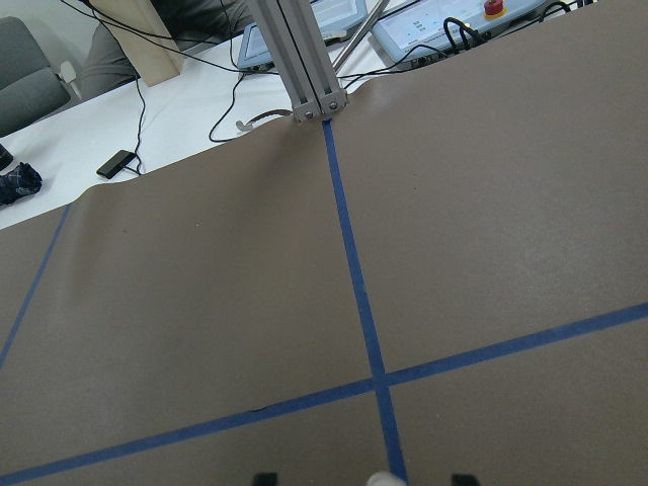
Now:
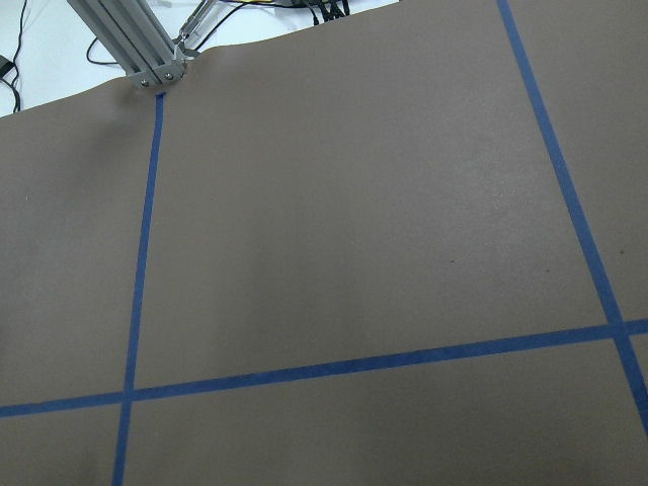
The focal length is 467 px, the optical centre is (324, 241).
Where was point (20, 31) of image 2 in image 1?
[139, 132]
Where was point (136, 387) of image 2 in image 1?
[387, 371]
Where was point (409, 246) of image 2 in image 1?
out of view
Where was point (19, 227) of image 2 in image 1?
[194, 250]
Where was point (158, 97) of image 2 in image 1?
[325, 123]
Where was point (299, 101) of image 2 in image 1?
[481, 99]
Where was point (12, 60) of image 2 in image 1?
[134, 151]
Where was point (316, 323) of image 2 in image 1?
[602, 268]
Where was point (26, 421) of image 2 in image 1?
[248, 432]
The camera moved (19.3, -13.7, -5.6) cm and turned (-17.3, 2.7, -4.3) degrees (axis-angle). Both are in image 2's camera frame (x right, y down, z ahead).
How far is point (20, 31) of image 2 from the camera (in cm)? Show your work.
In image 1: (139, 132)
Lens distortion: small
Without the rotation = (139, 132) rotated by (17.3, -2.7, 4.3) degrees = (101, -56)
Parallax in y = -56 - 31 = -87 px
Pixels from centre = -56 - 241 = -297 px
Depth = (focal length × move down - pixels from centre × move ahead) / parallax = (467 × (-13.7) - (-297) × (-5.6)) / (-87) = (-6397.9 - 1663.2) / (-87) = -8061.1 / (-87) = 92.7 cm
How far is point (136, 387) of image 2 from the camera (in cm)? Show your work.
In image 1: (387, 371)
Lens distortion: small
Without the rotation = (387, 371) rotated by (17.3, -2.7, 4.3) degrees = (358, 230)
Parallax in x = 358 - 136 = 222 px
Pixels from centre = 358 - 324 = 34 px
Depth = (focal length × move right - pixels from centre × move ahead) / parallax = (467 × 19.3 - 34 × (-5.6)) / 222 = (9013.1 - (-190.4)) / 222 = 9203.5 / 222 = 41.5 cm
